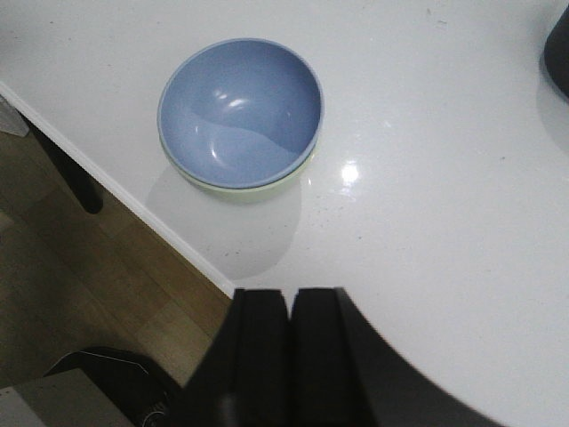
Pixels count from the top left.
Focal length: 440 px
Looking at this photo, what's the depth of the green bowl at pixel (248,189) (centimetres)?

33.4 cm.

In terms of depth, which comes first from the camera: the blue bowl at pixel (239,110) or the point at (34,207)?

The blue bowl at pixel (239,110).

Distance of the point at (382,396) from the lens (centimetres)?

7.1 cm.

